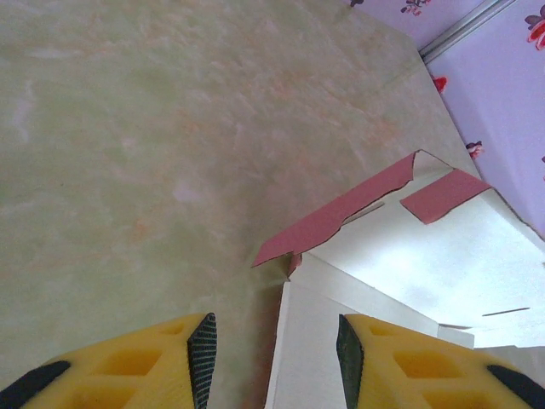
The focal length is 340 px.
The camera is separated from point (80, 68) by 21.3cm.
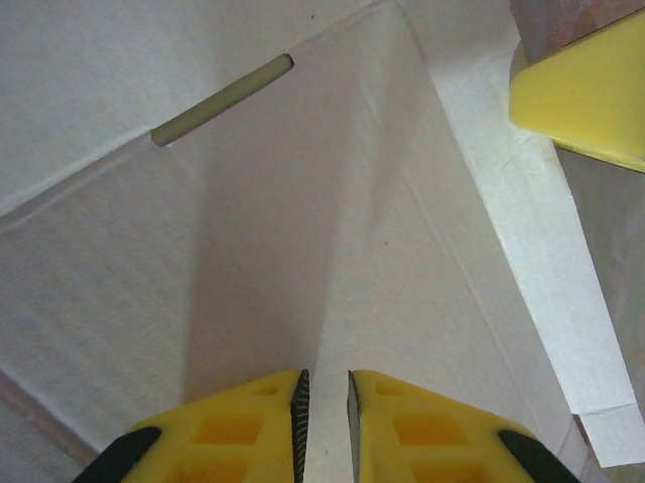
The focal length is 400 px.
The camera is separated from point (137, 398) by 7.6cm.
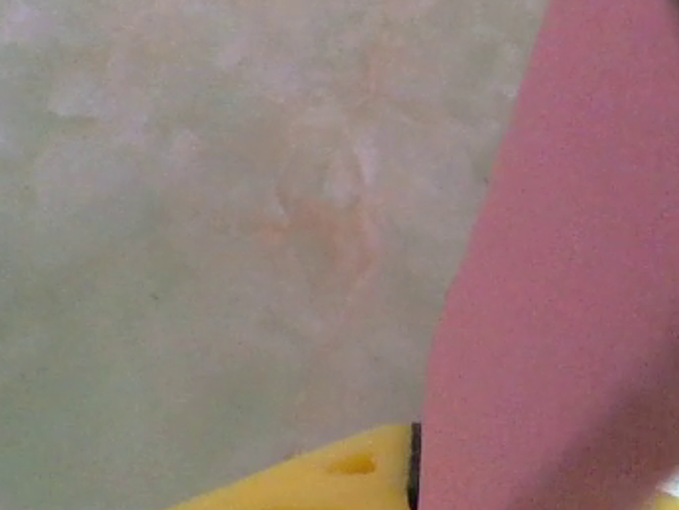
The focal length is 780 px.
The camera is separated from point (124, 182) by 15.9cm.
